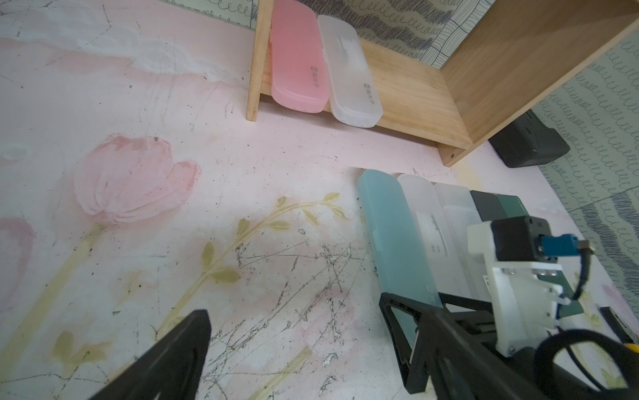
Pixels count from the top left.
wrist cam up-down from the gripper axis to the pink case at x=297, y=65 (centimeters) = up by 9.7
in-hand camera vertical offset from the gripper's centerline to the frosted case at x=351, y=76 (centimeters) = up by 8.4
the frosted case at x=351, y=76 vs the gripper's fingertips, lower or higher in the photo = higher
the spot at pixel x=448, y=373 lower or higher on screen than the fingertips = lower
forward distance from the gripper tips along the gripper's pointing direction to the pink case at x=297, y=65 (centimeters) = 27.2
